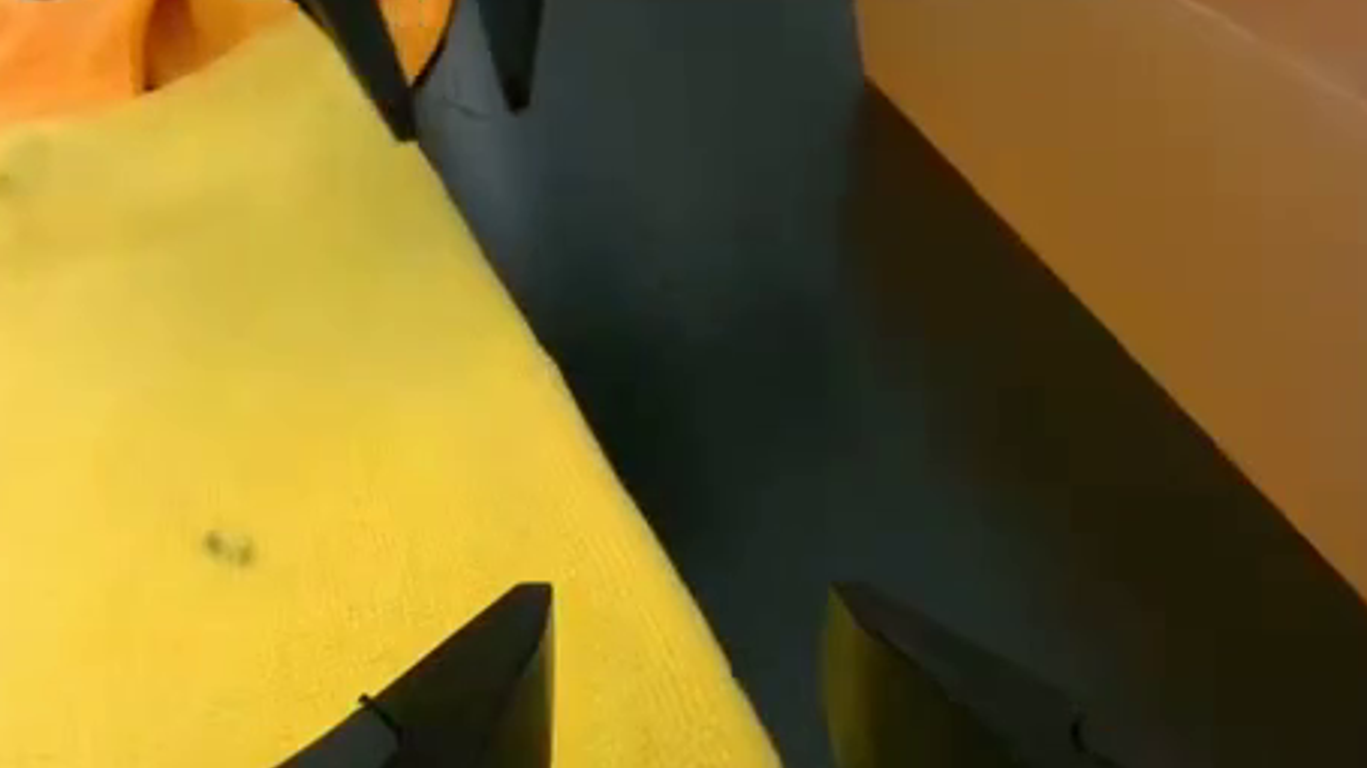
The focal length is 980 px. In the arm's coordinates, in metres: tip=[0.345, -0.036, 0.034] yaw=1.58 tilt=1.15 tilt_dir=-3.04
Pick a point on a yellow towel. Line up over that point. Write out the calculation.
Yellow towel: pixel (109, 444)
Spot straight below the gripper: (718, 760)
Gap right in the image ≈ -0.124 m
Gap up in the image ≈ 0.085 m
Image right, in the arm's axes = (cos(yaw), sin(yaw)) = (cos(1.58), sin(1.58)) = (-0.009, 1.000)
Image up, in the arm's axes = (-sin(yaw), cos(yaw)) = (-1.000, -0.009)
Move = gap right × image right + gap up × image up = -0.124 × (-0.009, 1.000) + 0.085 × (-1.000, -0.009) = (-0.084, -0.125) m
New position = tip + move = (0.345, -0.036) + (-0.084, -0.125) = (0.261, -0.161) m
Distance to move = √((-0.084)² + (-0.125)²) = 0.151 m
Lined up to begin with (within 0.02 m)? 0.151 ≥ 0.02, so no
